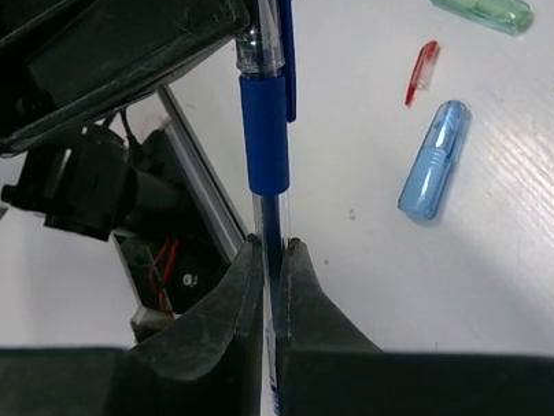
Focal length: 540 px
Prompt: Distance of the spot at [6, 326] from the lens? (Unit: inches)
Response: 26.5 inches.

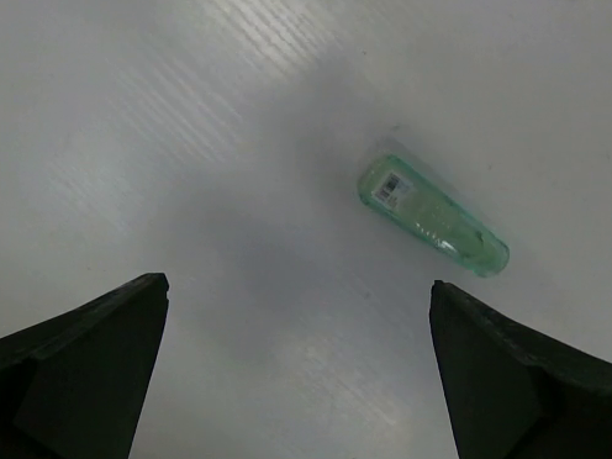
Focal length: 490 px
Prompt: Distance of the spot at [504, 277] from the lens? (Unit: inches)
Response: 9.9 inches.

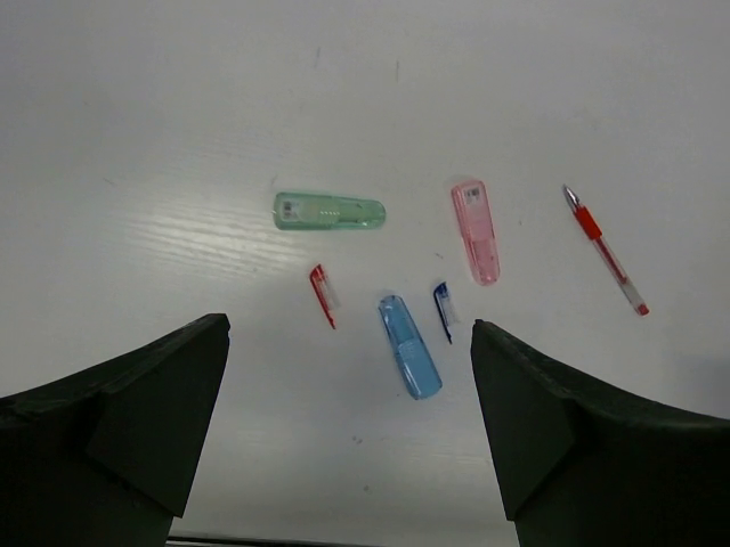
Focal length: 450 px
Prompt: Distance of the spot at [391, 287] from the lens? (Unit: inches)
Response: 14.0 inches.

